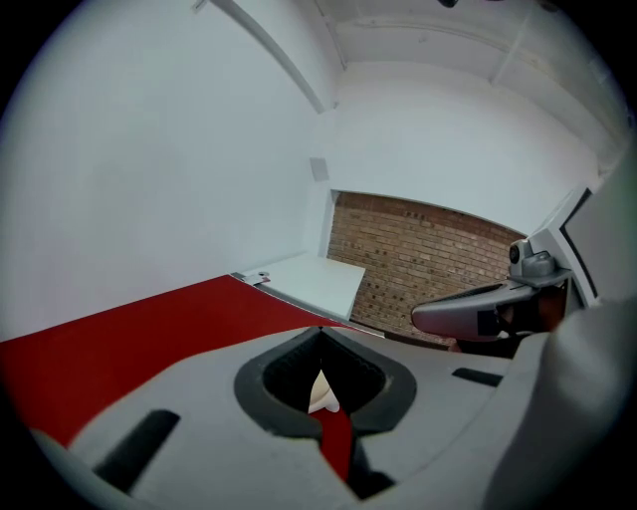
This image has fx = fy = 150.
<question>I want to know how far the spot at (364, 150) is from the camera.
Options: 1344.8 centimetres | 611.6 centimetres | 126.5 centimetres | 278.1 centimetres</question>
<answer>126.5 centimetres</answer>
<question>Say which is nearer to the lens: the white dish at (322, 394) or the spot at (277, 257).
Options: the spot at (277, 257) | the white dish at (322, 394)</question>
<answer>the white dish at (322, 394)</answer>
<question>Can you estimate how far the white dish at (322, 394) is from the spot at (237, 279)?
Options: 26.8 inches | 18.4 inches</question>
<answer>26.8 inches</answer>
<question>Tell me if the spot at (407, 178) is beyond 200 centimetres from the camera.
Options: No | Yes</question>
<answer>No</answer>
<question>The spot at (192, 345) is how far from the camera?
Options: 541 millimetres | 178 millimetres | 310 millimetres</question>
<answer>310 millimetres</answer>
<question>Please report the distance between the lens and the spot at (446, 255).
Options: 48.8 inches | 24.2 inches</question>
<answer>48.8 inches</answer>
